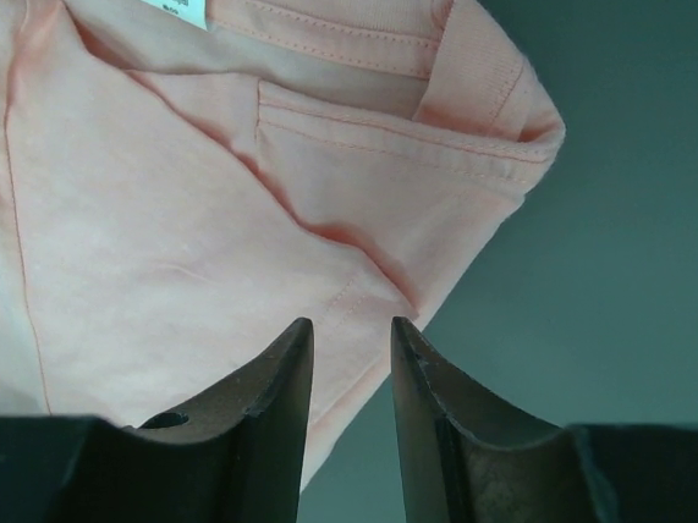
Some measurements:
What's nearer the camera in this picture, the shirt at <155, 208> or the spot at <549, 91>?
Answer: spot at <549, 91>
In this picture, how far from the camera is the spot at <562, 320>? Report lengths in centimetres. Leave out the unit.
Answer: 16.3
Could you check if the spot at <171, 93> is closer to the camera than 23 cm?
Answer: yes
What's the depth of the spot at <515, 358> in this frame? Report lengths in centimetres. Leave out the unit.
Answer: 17.6
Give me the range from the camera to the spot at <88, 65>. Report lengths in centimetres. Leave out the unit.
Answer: 15.5
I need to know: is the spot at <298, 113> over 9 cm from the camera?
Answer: yes
